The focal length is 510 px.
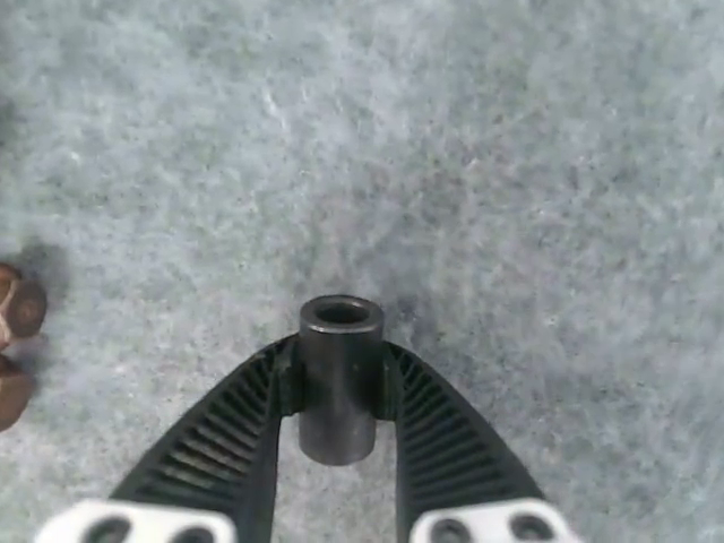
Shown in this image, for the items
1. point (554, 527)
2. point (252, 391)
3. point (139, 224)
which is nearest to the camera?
point (554, 527)

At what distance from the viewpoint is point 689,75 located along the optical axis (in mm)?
125

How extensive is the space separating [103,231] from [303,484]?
8.2 cm

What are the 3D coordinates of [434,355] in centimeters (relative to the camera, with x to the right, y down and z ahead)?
(1.6, 2.2, 13.2)

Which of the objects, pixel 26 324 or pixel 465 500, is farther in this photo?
pixel 26 324

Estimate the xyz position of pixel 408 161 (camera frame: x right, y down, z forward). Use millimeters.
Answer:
(9, -27, 125)

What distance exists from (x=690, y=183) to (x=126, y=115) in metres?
0.140

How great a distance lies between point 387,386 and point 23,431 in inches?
3.83

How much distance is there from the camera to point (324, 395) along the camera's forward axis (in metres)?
0.111

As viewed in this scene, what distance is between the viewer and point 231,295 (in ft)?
0.423

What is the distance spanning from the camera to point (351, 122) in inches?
4.87

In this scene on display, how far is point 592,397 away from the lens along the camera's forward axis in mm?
135

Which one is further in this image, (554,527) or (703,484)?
(703,484)

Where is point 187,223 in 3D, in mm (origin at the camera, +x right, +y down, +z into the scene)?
(-46, -12, 126)

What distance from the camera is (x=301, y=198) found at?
0.126m

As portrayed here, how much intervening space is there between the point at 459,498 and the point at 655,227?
8.8cm

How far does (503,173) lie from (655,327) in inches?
2.23

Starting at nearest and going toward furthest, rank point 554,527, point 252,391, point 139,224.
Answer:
1. point 554,527
2. point 252,391
3. point 139,224

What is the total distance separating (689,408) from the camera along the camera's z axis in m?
0.136

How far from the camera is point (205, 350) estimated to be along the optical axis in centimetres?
13.1

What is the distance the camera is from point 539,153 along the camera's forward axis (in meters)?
0.126

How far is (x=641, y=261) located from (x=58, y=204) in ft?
0.479

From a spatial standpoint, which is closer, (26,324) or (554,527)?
(554,527)
